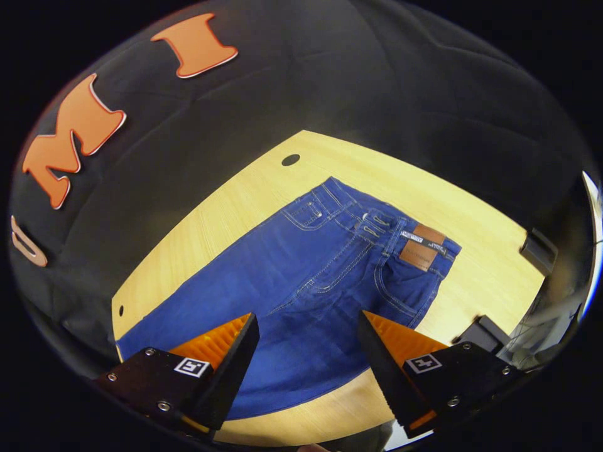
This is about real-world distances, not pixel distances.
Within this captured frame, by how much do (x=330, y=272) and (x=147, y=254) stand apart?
0.606m

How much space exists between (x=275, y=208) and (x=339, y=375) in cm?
35.6

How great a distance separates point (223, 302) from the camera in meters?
0.305

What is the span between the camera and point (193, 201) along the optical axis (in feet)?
1.751

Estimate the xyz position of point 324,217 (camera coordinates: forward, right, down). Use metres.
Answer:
(0.341, 0.039, -0.016)

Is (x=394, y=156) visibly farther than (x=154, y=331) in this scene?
Yes

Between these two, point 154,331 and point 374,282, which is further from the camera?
point 154,331

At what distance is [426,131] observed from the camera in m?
0.555

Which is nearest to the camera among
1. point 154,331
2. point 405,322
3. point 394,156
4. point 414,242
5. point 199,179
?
point 405,322

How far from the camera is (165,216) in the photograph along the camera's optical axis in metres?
0.490

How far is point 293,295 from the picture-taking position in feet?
0.884

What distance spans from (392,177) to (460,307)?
289mm

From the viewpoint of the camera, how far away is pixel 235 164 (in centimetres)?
55.8

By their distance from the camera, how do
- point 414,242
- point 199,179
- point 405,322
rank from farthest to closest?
point 199,179, point 414,242, point 405,322

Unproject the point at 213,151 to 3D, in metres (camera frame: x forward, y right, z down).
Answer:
(0.467, -0.233, -0.226)

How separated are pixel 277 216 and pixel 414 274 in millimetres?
269

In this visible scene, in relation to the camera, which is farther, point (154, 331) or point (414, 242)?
point (154, 331)

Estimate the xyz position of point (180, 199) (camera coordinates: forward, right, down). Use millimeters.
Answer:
(493, -342, -88)

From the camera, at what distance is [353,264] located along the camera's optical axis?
26.2 centimetres

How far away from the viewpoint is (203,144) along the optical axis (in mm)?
426

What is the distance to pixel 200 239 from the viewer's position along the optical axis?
0.449 meters

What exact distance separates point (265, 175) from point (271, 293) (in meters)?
0.360

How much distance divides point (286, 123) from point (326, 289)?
0.560m
